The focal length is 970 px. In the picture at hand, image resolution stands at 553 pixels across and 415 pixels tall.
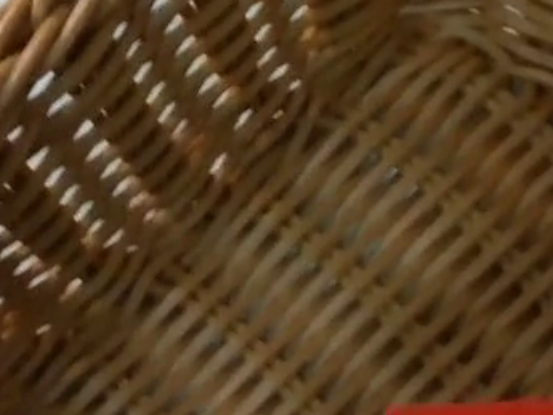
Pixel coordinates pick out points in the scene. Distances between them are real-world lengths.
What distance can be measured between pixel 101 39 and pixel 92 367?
0.225ft

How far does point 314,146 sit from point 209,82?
29mm

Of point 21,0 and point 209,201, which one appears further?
point 209,201

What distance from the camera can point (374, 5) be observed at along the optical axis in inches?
7.98

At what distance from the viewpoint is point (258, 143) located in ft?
0.663

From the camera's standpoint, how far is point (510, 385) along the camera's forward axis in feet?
0.613

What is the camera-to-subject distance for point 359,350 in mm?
192

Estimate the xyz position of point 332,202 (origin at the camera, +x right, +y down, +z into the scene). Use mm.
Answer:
(12, -1, 202)

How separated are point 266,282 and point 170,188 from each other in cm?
2.7

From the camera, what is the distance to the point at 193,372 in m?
0.194

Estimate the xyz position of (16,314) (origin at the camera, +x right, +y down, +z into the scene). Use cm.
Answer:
(-5.1, 2.1, 18.8)

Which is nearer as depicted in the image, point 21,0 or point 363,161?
point 21,0

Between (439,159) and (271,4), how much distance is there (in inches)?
1.87

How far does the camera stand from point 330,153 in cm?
20.5

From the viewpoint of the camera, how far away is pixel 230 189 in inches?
7.94

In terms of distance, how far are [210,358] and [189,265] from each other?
2.0 cm

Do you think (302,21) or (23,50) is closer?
(23,50)

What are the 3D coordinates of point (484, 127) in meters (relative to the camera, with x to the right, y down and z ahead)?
(0.043, -0.016, 0.203)

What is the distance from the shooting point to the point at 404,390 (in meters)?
0.188

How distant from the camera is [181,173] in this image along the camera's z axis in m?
0.195

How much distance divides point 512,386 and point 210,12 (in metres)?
0.090
